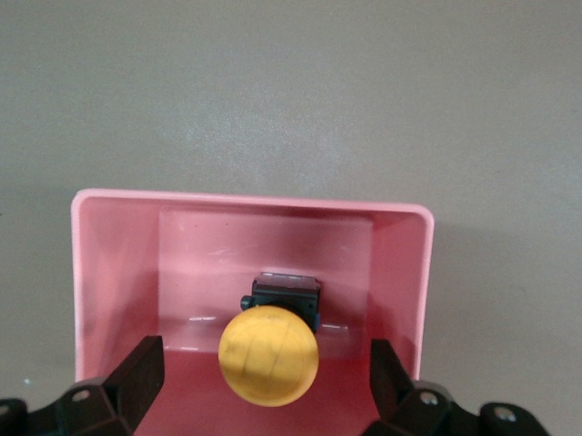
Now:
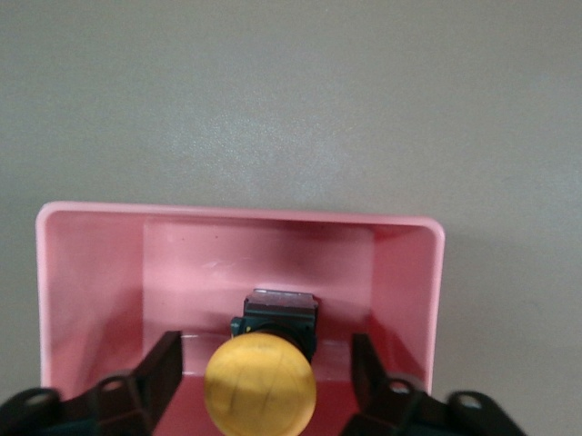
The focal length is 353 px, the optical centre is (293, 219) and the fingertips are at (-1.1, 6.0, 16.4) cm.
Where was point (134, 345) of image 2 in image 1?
[151, 323]
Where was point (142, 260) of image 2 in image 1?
[158, 245]
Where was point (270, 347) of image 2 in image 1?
[278, 317]
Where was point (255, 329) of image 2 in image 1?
[264, 305]
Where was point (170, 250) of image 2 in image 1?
[184, 236]
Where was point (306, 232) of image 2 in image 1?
[309, 219]
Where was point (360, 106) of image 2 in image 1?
[361, 103]
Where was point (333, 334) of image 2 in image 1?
[334, 315]
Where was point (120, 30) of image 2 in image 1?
[138, 30]
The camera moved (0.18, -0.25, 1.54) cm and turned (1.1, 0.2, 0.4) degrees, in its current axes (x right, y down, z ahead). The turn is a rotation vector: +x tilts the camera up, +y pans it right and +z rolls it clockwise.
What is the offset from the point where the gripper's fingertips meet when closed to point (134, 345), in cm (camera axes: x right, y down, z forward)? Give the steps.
Match in image 1: (151, 323)
Lens distortion: small, but the parallax is too slight for a reliable depth
Estimated depth ≈ 18.6 cm
Right of the camera = (x - centre x) · depth / focal length = (134 - 293) · 18.6 / 353 = -8.4 cm
Down from the camera = (y - centre y) · depth / focal length = (345 - 219) · 18.6 / 353 = 6.6 cm
From the fingertips = (right, down, depth) - fingertips = (-8.4, 6.6, 18.6) - (-1.1, 6.0, 16.4) = (-7.3, 0.6, 2.2) cm
Between the fingers? no
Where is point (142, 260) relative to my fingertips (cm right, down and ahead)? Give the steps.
Match in image 1: (158, 245)
Lens distortion: small
Corrected for the turn = (158, 245) rotated by (-1.1, -0.2, -0.4) degrees = (157, 253)
Disparity in x = 157 - 142 = 15 px
Pixels from centre = 157 - 293 = -136 px
Depth = (focal length · move right - pixels from centre · move ahead) / disparity = (353 · 0.18 - (-136) · 1.54) / 15 = (63.54 - (-209.44)) / 15 = 272.98 / 15 = 18.2 cm
Right of the camera = (x - centre x) · depth / focal length = (142 - 293) · 18.2 / 353 = -7.8 cm
Down from the camera = (y - centre y) · depth / focal length = (260 - 219) · 18.2 / 353 = 2.1 cm
From the fingertips = (right, down, depth) - fingertips = (-7.8, 2.1, 18.2) - (-1.1, 6.0, 16.4) = (-6.7, -3.9, 1.8) cm
Between the fingers? no
